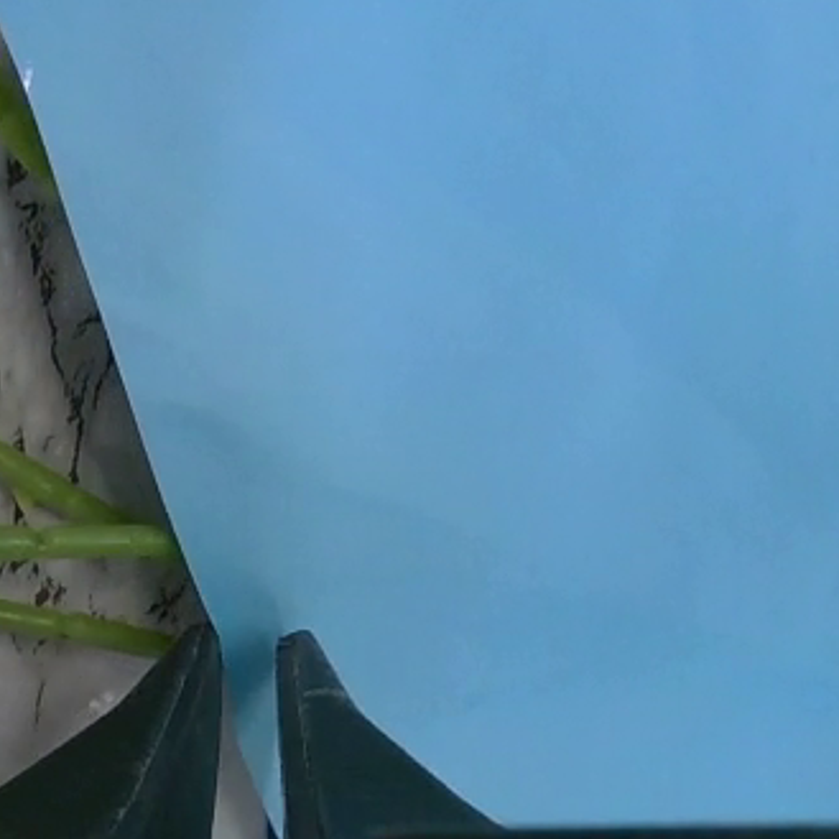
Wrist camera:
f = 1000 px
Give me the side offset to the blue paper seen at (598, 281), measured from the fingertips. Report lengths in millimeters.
62 right

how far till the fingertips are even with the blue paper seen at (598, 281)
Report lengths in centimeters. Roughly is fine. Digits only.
7

